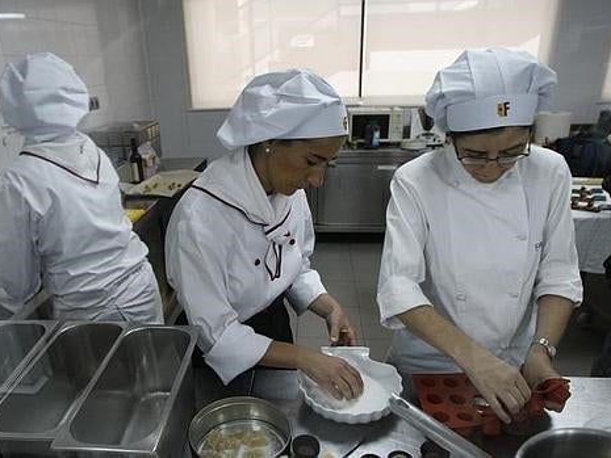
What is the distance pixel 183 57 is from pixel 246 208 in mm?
3286

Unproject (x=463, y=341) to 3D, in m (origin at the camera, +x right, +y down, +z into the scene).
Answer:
(0.32, 0.23, 0.96)

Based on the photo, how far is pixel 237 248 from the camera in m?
1.07

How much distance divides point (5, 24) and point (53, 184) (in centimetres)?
124

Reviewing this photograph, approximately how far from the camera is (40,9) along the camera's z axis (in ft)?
7.62

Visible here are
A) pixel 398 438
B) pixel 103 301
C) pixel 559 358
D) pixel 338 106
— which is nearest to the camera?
pixel 398 438

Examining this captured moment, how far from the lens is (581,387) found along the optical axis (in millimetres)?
1015

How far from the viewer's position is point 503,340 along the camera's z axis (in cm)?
116

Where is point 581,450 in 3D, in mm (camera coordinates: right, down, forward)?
(406, 328, 713)

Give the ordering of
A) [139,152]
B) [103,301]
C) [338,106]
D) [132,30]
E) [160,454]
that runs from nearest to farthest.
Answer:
[160,454], [338,106], [103,301], [139,152], [132,30]

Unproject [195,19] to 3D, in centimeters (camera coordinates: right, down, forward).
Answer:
(-92, -175, 380)

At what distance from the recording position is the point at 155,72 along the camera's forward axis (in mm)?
3916

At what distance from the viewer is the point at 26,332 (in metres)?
0.93

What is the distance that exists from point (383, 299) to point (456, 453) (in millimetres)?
387

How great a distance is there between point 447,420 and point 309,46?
11.7 feet

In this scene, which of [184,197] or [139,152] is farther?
[139,152]

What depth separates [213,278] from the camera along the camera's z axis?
991 millimetres

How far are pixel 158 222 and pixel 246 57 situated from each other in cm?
192

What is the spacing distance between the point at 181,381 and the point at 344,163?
3067 mm

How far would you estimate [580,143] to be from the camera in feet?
10.8

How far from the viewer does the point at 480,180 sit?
111cm

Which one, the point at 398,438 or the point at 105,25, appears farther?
the point at 105,25

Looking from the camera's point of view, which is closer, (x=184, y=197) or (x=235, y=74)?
(x=184, y=197)
